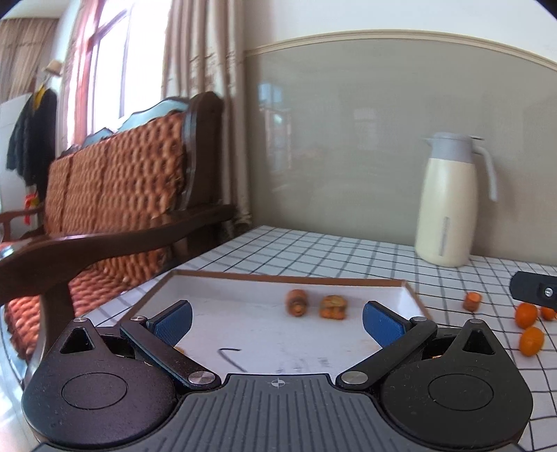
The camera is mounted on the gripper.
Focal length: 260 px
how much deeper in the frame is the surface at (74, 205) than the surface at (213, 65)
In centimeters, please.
Along the depth axis, the surface at (74, 205) lies beyond the surface at (213, 65) by 31.7 cm.

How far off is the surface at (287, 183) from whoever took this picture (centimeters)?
Relative to the camera, the surface at (287, 183) sits at a depth of 72.6 cm.

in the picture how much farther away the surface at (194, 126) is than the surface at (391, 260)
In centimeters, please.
The surface at (194, 126) sits deeper in the scene than the surface at (391, 260), by 11.3 cm.

